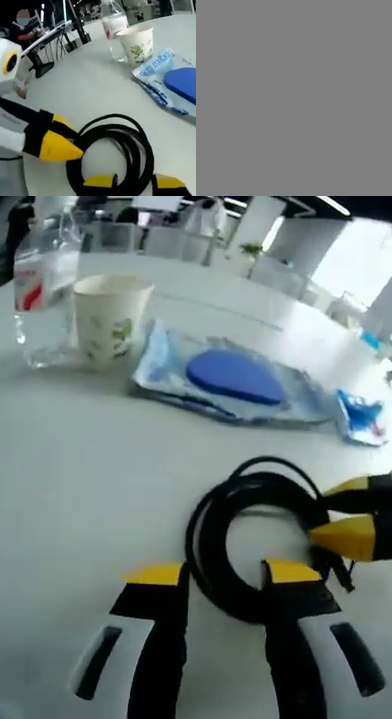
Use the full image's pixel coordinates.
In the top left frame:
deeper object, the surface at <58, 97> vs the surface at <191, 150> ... the surface at <58, 97>
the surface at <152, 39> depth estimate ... 23 centimeters
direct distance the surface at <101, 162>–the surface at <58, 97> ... 21 centimeters
